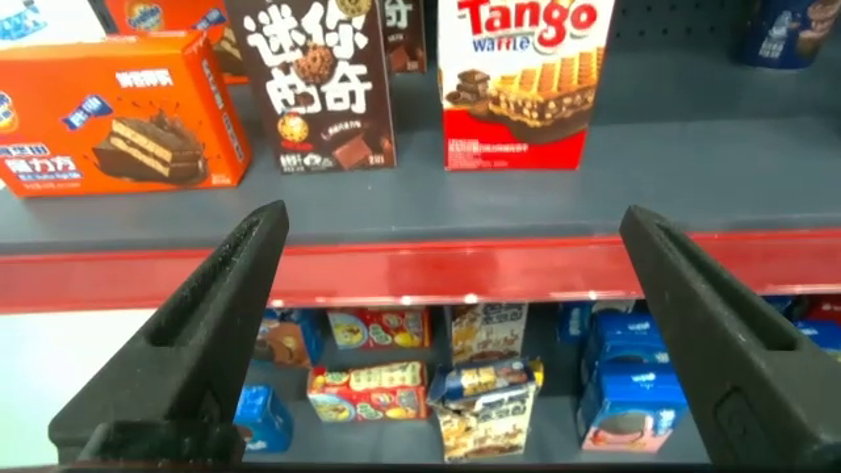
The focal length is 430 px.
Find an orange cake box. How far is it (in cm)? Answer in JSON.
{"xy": [121, 122], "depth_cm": 26.8}
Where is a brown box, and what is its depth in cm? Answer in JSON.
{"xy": [310, 40], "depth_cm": 25.4}
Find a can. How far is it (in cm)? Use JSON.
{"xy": [790, 24], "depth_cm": 36.6}
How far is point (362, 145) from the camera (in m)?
0.30
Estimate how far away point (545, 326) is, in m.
0.67
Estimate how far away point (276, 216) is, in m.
0.12
